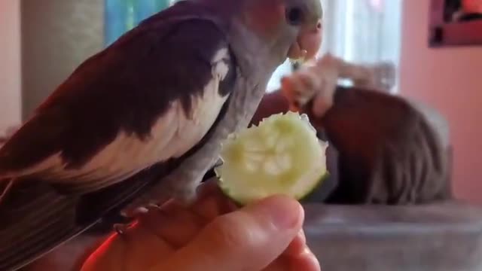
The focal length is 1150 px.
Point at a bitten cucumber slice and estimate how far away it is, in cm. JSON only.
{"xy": [272, 159], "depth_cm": 46.6}
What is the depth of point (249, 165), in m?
0.465
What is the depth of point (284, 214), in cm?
45.5
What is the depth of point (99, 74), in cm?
45.5
